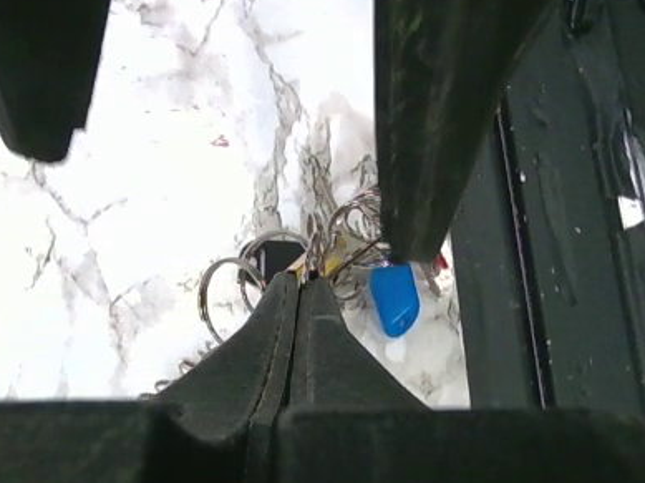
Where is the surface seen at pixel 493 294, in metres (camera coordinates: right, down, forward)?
(0.081, 0.025, 0.310)

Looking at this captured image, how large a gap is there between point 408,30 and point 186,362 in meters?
0.25

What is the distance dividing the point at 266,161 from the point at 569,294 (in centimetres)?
15.9

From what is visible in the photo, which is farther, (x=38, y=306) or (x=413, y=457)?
(x=38, y=306)

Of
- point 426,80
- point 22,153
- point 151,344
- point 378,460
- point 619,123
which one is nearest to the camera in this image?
point 378,460

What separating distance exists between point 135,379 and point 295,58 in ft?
0.57

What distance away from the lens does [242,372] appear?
0.298 ft

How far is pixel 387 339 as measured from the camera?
11.73 inches

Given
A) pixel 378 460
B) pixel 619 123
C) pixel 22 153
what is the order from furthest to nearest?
1. pixel 619 123
2. pixel 22 153
3. pixel 378 460

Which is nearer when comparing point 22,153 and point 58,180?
point 22,153

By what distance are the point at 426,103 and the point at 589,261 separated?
0.27 m

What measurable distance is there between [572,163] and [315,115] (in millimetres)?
132

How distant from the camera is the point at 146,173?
1.032ft

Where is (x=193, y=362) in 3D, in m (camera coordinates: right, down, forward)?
(-0.058, 0.054, 0.296)

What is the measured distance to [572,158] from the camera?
0.32 meters

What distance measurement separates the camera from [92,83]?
118 millimetres

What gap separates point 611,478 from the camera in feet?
0.10

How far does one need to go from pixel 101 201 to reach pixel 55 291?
0.152 ft

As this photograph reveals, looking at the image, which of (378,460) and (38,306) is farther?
(38,306)

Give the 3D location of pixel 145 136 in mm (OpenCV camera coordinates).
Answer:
(-87, -52, 319)

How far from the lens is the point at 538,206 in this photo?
0.32 meters

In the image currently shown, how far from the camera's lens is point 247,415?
0.07 metres

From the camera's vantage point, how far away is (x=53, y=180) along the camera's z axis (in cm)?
31.2
